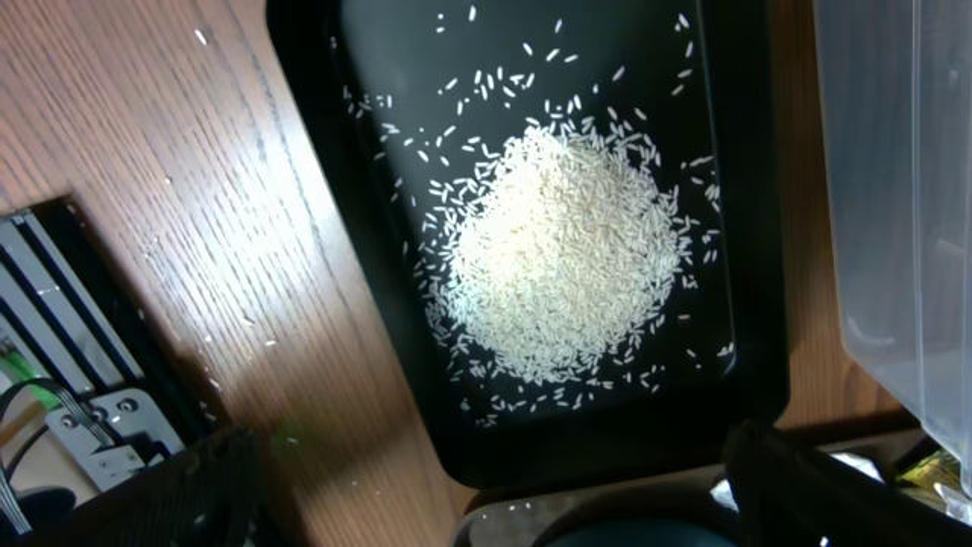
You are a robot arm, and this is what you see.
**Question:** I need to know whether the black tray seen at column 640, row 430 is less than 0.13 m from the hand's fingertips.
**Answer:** no

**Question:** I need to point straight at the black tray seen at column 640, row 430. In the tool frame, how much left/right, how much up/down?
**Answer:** 0.089 m right, then 0.137 m down

